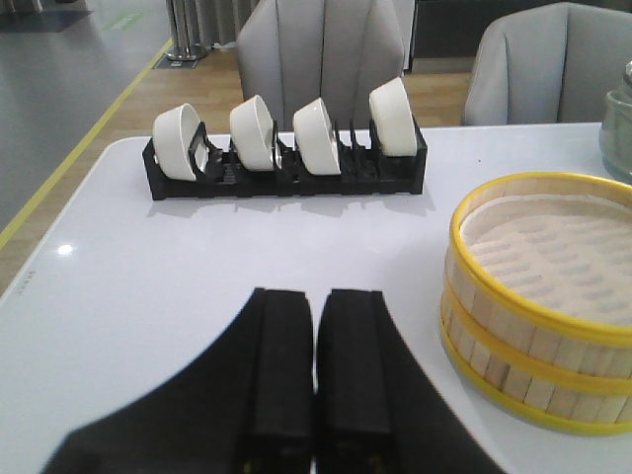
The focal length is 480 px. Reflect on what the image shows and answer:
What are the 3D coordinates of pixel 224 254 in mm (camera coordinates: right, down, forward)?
(-117, 50, 615)

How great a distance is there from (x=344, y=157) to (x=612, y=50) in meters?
0.66

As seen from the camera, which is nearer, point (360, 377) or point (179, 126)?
point (360, 377)

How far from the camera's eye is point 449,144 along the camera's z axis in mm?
852

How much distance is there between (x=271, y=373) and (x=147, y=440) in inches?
0.98

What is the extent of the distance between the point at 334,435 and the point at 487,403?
0.41 metres

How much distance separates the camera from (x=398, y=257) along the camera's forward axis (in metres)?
0.61

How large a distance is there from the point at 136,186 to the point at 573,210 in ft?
1.96

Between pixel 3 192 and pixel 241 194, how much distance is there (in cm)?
210.2

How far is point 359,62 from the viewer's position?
142.8 cm

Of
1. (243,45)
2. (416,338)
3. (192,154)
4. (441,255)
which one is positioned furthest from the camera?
(243,45)

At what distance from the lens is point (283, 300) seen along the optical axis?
11.0 cm

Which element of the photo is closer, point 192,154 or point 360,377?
point 360,377

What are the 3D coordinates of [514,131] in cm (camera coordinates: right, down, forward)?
(36.2, -15.2, 89.0)

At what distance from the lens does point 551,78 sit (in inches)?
40.80

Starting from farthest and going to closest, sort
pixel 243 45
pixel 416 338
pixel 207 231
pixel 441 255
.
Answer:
pixel 243 45
pixel 207 231
pixel 441 255
pixel 416 338

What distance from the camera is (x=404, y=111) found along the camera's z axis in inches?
26.10

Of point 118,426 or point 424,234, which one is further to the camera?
point 424,234

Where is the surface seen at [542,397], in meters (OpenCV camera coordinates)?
(0.185, 0.150, 0.401)

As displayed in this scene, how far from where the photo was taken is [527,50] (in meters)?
1.02

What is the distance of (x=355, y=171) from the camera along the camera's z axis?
73.4cm

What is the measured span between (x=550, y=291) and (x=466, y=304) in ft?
0.22

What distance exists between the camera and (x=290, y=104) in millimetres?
1514
